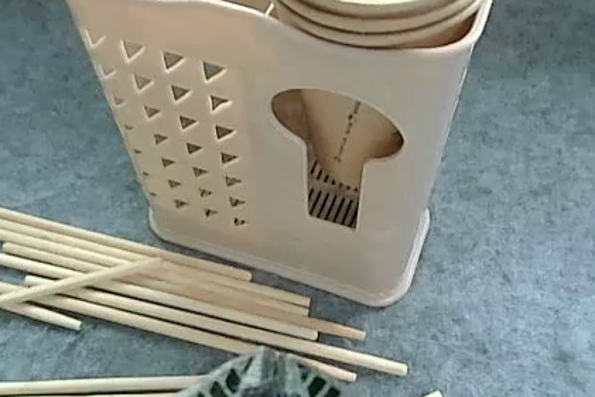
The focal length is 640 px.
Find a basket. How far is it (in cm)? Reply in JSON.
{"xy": [198, 69], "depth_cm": 22.2}
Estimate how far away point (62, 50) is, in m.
0.415
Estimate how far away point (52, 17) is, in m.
0.431
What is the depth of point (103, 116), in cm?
38.5
